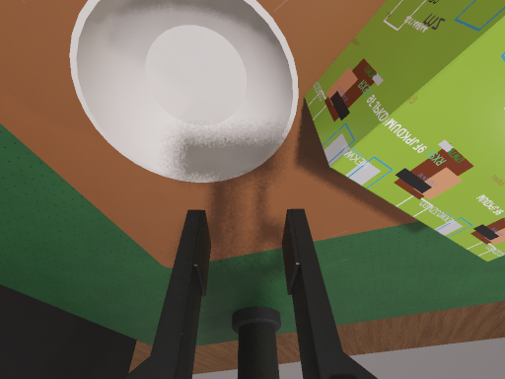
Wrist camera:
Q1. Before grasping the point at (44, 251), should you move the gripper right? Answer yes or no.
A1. No.

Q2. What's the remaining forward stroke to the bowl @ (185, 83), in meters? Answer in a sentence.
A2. Looking down the gripper's axis, the fingertips are behind the bowl @ (185, 83) by 0.107 meters.

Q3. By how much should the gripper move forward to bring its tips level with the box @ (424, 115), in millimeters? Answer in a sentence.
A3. Along the gripper's pointing direction, the box @ (424, 115) lies ahead of the fingertips by 34 millimeters.

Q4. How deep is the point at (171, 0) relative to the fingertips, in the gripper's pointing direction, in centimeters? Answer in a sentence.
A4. The remaining forward travel before the fingers are even with the point at (171, 0) is 9.6 centimeters.

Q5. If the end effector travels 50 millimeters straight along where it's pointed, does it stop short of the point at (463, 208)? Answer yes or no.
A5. No.

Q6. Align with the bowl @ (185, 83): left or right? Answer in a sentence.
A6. Relative to the gripper, the bowl @ (185, 83) is on the left.

